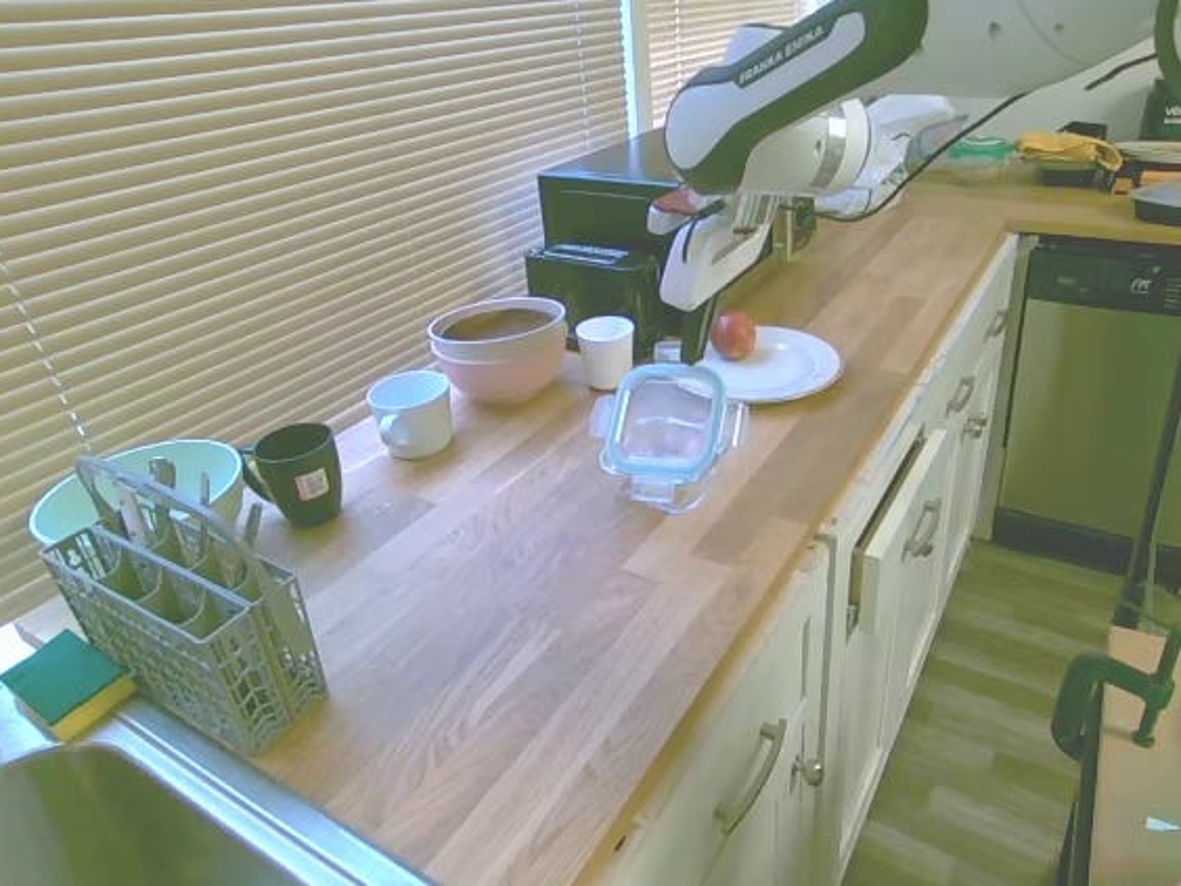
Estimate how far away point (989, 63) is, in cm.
49.9
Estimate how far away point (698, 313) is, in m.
0.87
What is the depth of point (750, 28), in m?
0.72
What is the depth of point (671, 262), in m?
0.77
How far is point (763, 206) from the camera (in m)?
0.79
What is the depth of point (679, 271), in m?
0.77
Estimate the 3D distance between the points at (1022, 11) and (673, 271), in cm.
37.4
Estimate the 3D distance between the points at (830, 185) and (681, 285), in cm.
16.3
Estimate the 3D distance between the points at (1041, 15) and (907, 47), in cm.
7.4
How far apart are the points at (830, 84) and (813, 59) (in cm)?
2.3
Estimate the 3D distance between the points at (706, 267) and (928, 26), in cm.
31.8
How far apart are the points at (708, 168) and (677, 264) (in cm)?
14.0
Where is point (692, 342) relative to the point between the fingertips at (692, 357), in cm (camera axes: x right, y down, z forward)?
-0.1, -1.5, -2.0
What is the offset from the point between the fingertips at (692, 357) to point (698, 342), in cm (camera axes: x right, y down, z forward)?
0.5, -1.5, -2.5
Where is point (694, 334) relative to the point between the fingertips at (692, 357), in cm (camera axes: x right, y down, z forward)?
0.1, -2.4, -2.8
